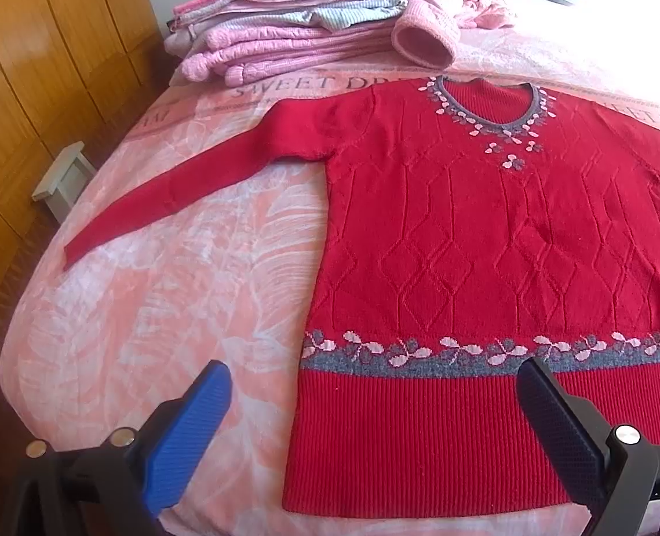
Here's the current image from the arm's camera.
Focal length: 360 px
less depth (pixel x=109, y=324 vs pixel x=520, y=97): pixel x=109, y=324
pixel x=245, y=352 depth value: 29.5 cm
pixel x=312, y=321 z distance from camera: 29.7 cm
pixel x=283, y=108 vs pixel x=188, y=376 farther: pixel x=283, y=108
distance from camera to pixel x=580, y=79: 48.6 cm
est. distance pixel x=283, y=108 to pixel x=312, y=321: 31.9 cm
